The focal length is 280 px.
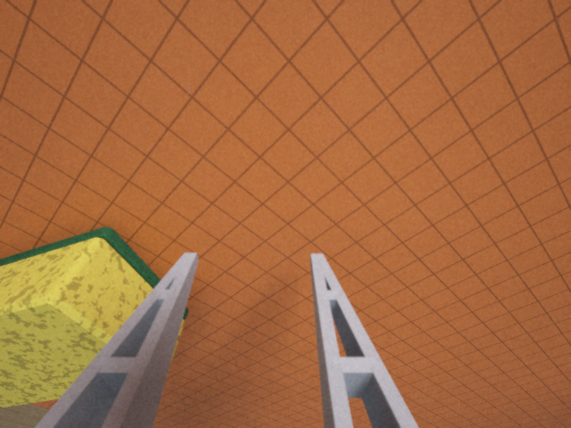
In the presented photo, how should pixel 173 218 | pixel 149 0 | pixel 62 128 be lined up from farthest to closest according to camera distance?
pixel 173 218 > pixel 62 128 > pixel 149 0

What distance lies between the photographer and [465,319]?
15.7cm

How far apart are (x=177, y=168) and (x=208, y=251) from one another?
0.140 ft

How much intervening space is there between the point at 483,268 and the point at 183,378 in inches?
8.24

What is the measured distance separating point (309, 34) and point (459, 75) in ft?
0.152

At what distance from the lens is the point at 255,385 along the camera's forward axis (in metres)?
0.213

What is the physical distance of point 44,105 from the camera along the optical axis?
90mm

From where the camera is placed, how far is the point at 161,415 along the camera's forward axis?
253mm

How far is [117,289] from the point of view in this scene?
4.45 inches

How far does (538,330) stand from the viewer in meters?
0.162

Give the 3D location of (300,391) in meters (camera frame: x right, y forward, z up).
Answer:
(0.012, 0.218, -0.140)

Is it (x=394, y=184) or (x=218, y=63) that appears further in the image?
(x=394, y=184)

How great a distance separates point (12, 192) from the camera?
0.360 feet

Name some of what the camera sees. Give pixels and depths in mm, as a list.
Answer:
- sponge (65,310): 93 mm

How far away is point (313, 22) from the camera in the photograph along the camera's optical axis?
7.5 centimetres

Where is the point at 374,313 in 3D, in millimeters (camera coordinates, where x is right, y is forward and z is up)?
(49, 155, -55)

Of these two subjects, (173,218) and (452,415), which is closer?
(173,218)

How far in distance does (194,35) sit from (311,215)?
7.2 centimetres
